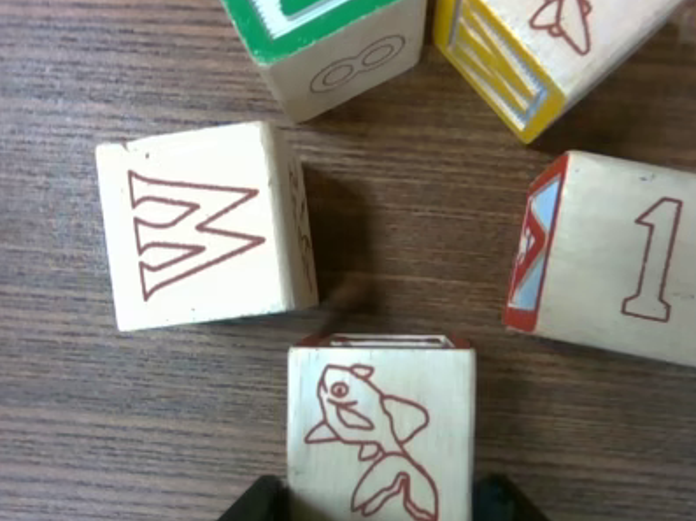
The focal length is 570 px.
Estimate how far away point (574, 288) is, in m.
0.09
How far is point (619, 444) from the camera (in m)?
0.12
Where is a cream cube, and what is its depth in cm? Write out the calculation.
Pixel: (204, 204)
Endpoints: (194, 132), (219, 318)
Size in pixels = √((219 - 194)² + (318 - 132)²) = 188 px
Actual size ≈ 2.9 cm
Depth = focal length · actual size / size in pixels = 570 · 2.9 / 188 = 8.8 cm
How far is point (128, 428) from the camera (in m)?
0.12
